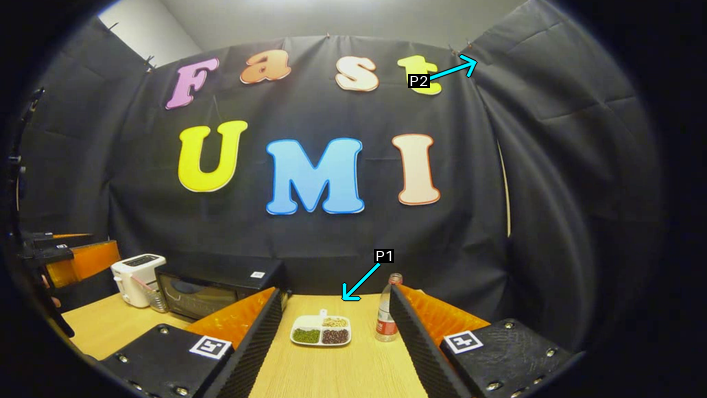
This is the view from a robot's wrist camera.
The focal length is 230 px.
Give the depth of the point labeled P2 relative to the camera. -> It's roughly 30.1 inches from the lens.
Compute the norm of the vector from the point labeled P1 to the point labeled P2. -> Around 52.8 inches.
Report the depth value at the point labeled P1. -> Approximately 27.0 inches.
